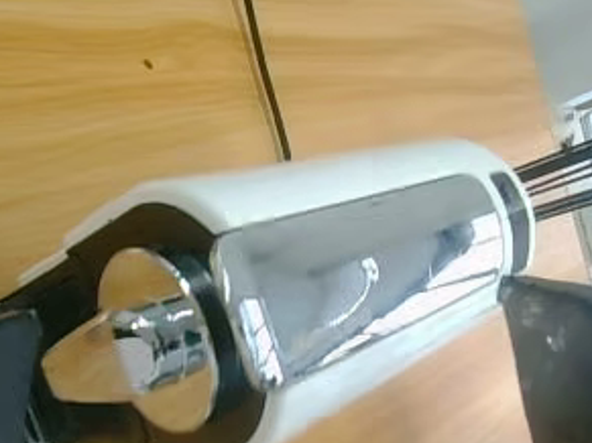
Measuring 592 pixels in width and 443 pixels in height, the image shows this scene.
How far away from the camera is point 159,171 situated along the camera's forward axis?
0.44 m

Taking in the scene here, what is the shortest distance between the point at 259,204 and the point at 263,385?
0.06 meters

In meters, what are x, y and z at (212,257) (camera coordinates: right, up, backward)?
(-0.025, -0.011, -0.185)

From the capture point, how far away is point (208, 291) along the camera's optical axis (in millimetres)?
185

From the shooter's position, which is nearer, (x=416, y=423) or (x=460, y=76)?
(x=416, y=423)

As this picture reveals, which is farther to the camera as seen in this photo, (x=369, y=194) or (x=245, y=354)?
(x=369, y=194)

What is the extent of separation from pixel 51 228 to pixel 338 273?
9.12 inches

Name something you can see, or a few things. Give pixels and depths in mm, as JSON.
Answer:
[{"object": "white coffee machine", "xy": [293, 289], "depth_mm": 188}]

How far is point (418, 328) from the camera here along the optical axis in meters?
0.23

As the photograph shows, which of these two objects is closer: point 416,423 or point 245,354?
point 245,354

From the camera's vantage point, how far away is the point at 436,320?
9.17 inches

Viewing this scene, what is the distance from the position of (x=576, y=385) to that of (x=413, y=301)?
0.13 meters

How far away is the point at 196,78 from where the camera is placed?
486 mm

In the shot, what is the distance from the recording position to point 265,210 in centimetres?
20.0

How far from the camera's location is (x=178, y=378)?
7.38 inches

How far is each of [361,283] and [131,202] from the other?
0.282 ft

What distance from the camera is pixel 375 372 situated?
0.688ft

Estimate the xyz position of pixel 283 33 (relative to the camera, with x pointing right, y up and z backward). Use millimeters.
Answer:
(-12, 159, -576)
